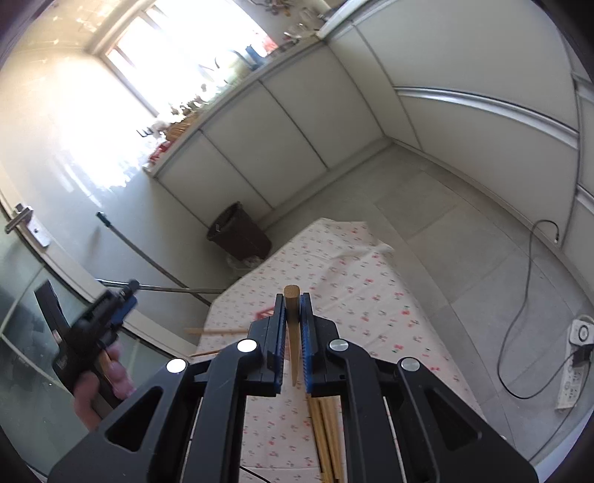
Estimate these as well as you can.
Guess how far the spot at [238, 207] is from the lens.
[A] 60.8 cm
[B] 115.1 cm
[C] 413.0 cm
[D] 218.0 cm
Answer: B
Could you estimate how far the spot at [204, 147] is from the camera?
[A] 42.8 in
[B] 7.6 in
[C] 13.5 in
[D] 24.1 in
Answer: A
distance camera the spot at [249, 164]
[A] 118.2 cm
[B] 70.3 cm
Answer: A
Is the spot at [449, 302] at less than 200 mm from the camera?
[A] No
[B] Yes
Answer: A
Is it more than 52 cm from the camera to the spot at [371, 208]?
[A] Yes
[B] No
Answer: A
